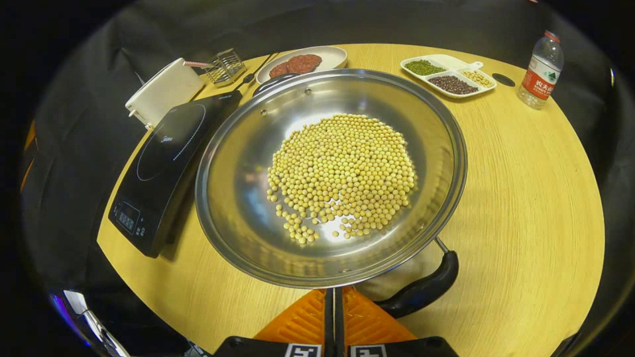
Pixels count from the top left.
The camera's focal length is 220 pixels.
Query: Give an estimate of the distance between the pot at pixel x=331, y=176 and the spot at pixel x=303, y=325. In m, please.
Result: 0.159 m
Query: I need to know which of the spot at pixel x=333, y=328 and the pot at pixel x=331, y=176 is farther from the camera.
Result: the pot at pixel x=331, y=176
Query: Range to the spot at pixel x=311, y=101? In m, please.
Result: 0.244 m
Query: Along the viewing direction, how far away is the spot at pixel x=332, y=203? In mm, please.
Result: 201 mm
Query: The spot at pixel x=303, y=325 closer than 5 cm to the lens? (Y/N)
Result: N
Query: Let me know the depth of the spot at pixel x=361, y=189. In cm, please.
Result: 19.9 cm
